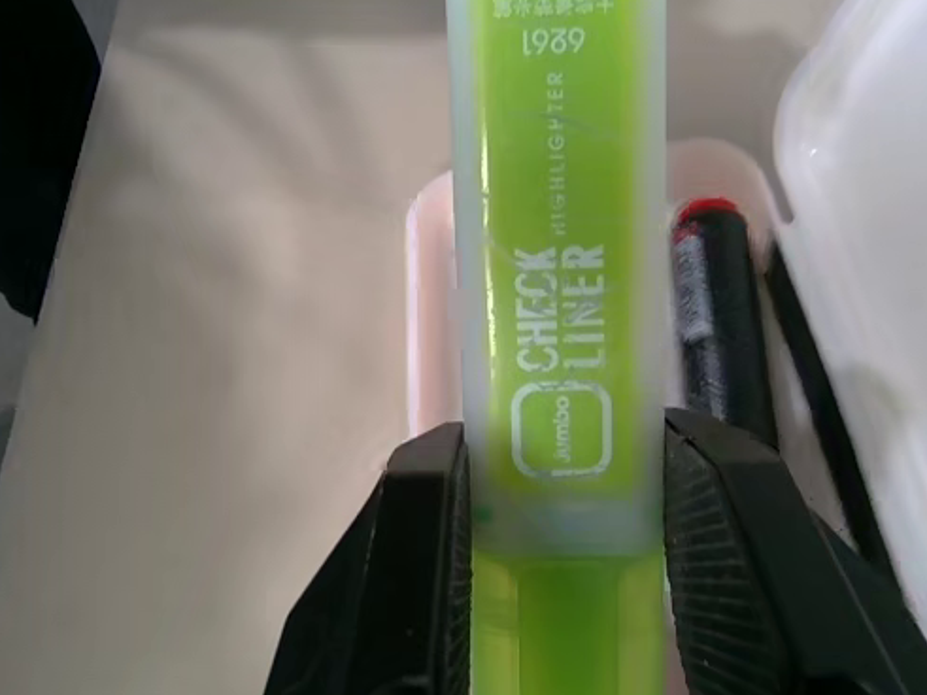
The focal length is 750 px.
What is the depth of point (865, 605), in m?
0.061
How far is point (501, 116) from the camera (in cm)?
8.5
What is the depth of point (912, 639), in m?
0.060
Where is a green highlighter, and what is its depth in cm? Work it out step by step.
Pixel: (557, 306)
Endpoints: (463, 359), (661, 359)
Apparent size = 661 - 463 = 198 px
Actual size ~ 2.3 cm
Depth = focal length * actual size / apparent size = 750 * 2.3 / 198 = 8.7 cm
